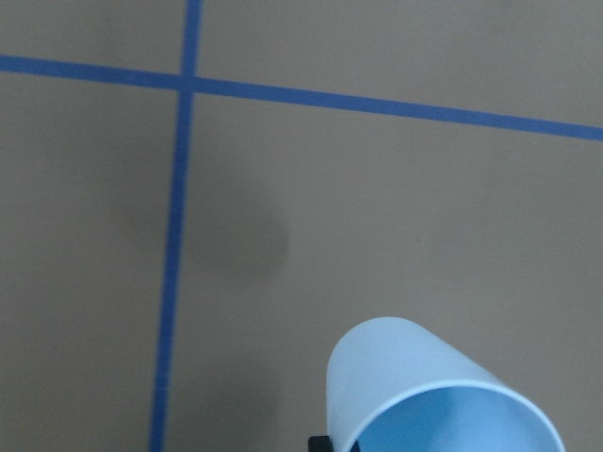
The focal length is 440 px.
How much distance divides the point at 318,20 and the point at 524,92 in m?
0.16

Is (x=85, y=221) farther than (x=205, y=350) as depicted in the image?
No

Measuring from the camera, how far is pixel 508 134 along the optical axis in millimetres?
330

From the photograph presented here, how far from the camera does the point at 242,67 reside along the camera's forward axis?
0.29 metres

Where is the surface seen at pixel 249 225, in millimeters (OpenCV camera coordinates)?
(-36, -2, 303)

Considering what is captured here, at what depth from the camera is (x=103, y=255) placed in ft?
0.95

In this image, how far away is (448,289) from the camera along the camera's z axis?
1.093 ft

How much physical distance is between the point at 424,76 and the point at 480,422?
0.756ft

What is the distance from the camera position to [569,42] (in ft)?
1.09

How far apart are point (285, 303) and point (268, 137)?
0.385ft

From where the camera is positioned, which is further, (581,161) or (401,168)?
(581,161)

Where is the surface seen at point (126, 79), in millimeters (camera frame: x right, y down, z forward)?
(-113, -96, 281)

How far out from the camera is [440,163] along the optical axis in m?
0.32

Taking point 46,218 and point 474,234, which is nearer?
point 46,218

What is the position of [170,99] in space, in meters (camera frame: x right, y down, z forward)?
(-0.086, -0.085, 0.287)

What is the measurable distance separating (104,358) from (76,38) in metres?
0.21

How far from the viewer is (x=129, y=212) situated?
0.29 m

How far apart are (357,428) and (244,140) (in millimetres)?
208

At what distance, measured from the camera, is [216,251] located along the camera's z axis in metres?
0.30

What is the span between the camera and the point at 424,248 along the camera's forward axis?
32.7 centimetres

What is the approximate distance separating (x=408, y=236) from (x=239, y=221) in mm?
124
